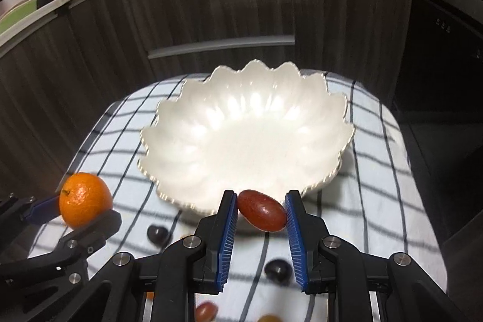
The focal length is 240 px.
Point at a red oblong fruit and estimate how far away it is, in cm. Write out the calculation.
Pixel: (262, 211)
Edges: (253, 225), (269, 196)
Size in pixels = √((269 − 253)² + (225 − 196)²) = 33 px
Real size ≈ 1.6 cm
Depth = focal length × real size / size in pixels = 240 × 1.6 / 33 = 11.6 cm
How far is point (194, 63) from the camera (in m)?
0.88
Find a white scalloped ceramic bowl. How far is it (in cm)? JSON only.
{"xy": [258, 127], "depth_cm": 37.5}
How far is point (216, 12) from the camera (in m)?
0.73
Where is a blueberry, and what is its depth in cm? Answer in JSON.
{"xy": [277, 270], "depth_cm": 20.2}
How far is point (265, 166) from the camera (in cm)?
31.7
